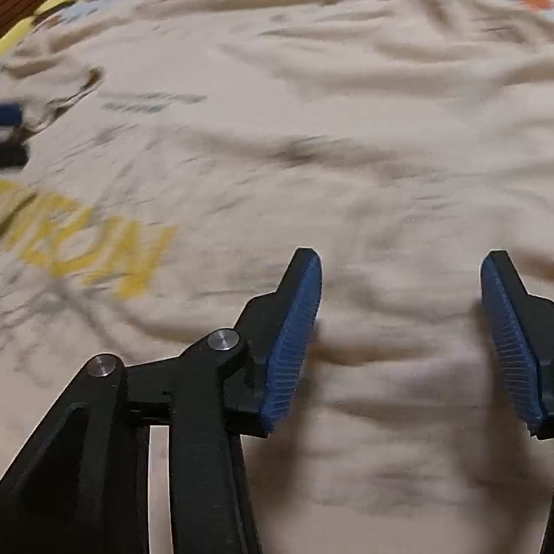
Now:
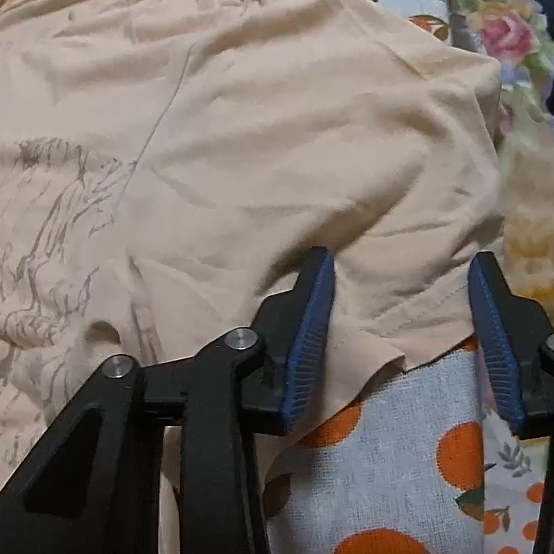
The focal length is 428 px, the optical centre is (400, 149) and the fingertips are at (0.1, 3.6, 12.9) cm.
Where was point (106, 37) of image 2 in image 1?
[345, 46]
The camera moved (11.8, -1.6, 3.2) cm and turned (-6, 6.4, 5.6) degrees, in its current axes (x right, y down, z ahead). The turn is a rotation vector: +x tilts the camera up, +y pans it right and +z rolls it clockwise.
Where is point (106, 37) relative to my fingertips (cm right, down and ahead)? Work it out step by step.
In image 1: (345, 46)
Lens distortion: too large to triangulate
Depth by eye ≈ 21.9 cm
Right of the camera ≈ -18.9 cm
Down from the camera ≈ -7.2 cm
From the fingertips = (right, down, depth) − fingertips = (-18.9, -7.2, 21.9) − (0.1, 3.6, 12.9) = (-19.0, -10.8, 9.0) cm
If I closed now, would that point be between the fingertips? no
